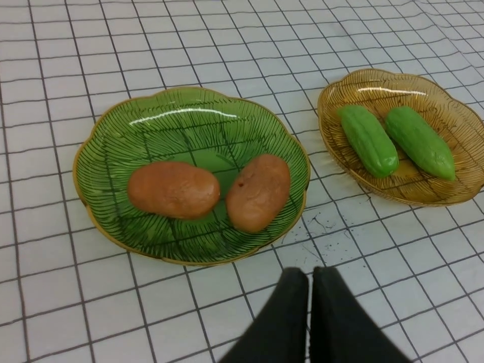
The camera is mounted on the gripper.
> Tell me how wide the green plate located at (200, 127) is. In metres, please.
0.245 metres.
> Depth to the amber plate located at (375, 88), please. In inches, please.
26.5 inches.
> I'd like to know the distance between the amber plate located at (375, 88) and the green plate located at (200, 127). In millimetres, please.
264 millimetres.
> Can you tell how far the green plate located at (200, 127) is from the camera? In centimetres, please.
57.8 centimetres.
